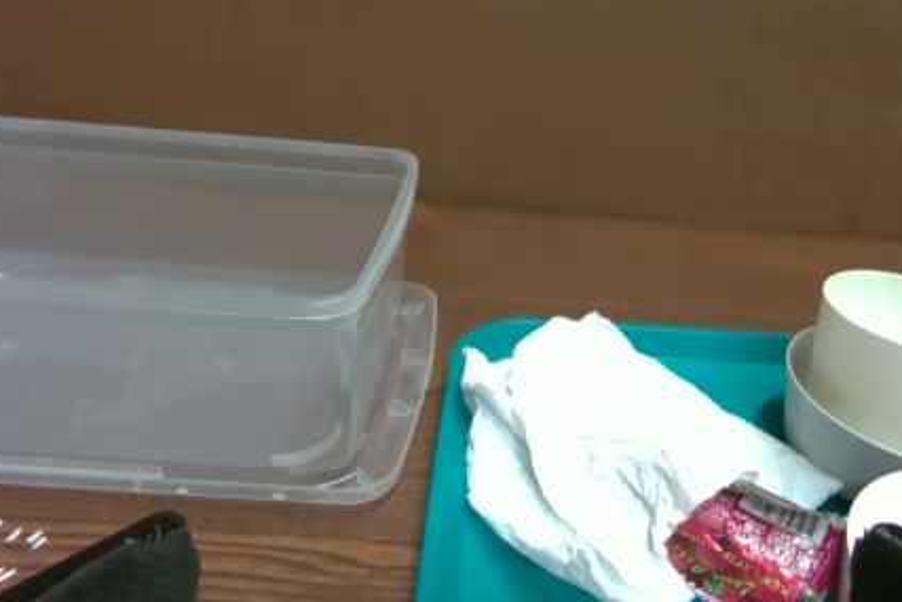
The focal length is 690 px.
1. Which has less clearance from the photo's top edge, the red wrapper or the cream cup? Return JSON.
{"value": "the cream cup"}
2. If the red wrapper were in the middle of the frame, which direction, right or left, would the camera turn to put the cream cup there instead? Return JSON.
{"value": "right"}
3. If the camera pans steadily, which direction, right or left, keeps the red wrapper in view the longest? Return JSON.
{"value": "right"}
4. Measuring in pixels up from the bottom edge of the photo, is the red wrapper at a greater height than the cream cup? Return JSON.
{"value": "no"}
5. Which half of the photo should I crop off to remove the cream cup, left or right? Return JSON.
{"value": "right"}
